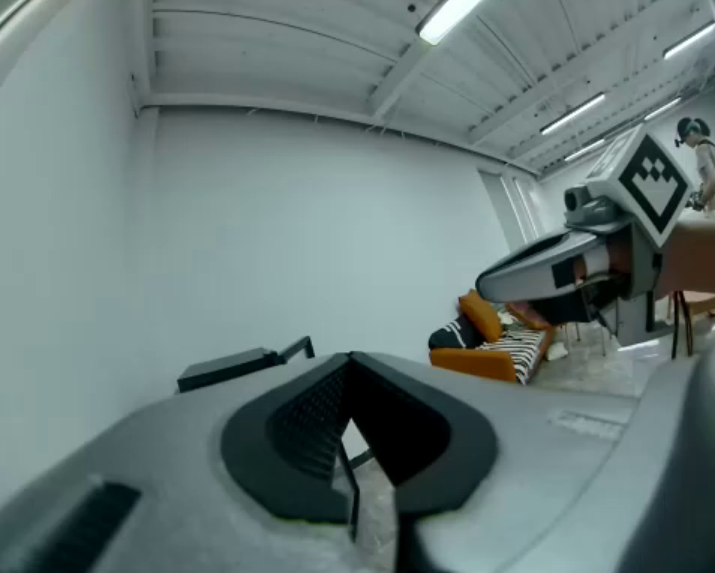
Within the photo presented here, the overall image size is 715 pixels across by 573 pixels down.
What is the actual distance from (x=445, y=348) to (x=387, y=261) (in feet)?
2.759

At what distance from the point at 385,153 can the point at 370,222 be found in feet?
2.803

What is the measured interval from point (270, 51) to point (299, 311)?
5.772 feet

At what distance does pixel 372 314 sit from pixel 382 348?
255 mm

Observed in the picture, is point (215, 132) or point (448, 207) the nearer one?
point (215, 132)

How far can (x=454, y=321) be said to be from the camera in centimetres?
196.6

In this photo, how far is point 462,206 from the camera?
8.171ft

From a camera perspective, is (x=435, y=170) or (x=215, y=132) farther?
(x=435, y=170)

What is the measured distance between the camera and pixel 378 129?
200.2 centimetres

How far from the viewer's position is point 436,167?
239.5cm

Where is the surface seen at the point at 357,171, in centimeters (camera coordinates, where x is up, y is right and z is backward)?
(96.0, 1.0, -173.9)

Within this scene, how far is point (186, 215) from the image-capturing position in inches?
41.17

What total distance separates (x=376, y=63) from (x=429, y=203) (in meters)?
1.387

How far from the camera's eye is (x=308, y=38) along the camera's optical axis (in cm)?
93.7

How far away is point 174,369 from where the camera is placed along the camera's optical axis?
0.925 meters

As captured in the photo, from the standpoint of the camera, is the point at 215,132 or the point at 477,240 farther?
the point at 477,240

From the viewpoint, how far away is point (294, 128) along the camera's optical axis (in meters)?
1.495

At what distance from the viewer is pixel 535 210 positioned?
173.27 inches

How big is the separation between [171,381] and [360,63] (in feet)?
8.108

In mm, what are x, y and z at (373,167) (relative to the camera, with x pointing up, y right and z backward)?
(1066, 162, -1850)

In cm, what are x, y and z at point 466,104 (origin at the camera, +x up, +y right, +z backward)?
(211.0, 137.1, -204.3)
